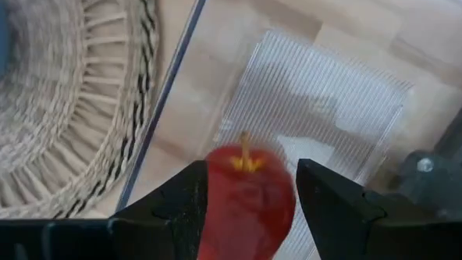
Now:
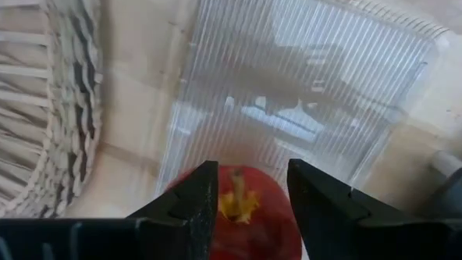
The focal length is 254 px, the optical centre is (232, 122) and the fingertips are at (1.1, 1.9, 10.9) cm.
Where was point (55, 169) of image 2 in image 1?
[111, 151]
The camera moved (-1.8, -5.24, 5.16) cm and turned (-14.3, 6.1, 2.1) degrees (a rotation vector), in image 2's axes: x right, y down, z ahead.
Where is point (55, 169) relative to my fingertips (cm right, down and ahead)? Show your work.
Match in image 1: (111, 151)
Lens distortion: small
Without the rotation = (111, 151) rotated by (14.3, -6.1, -2.1) degrees = (76, 92)
Parallax in y = 92 − 169 = -77 px
Pixels from centre = 92 − 122 = -30 px
Depth = (focal length × move down − pixels from centre × move ahead) / parallax = (254 × (-5.24) − (-30) × 5.16) / (-77) = (-1330.96 − (-154.8)) / (-77) = -1176.16 / (-77) = 15.3 cm
Right of the camera = (x − centre x) × depth / focal length = (55 − 232) × 15.3 / 254 = -10.7 cm
Down from the camera = (y − centre y) × depth / focal length = (169 − 122) × 15.3 / 254 = 2.8 cm
From the fingertips = (right, down, depth) − fingertips = (-10.7, 2.8, 15.3) − (1.1, 1.9, 10.9) = (-11.8, 0.9, 4.4) cm
Between the fingers? no
